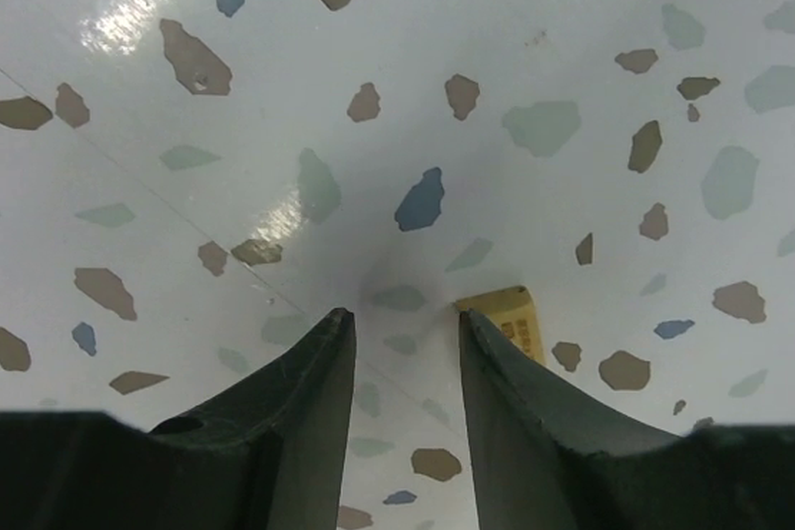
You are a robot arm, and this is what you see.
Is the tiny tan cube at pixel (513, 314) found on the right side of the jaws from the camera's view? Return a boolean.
True

